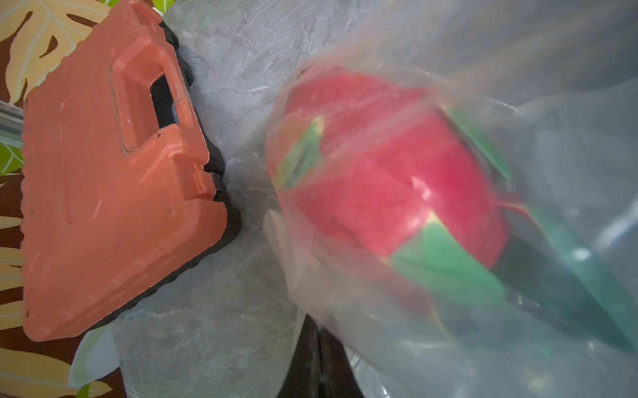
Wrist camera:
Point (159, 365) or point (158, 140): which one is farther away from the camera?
Point (159, 365).
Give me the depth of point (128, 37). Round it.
21 centimetres.
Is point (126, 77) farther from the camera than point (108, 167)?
Yes.
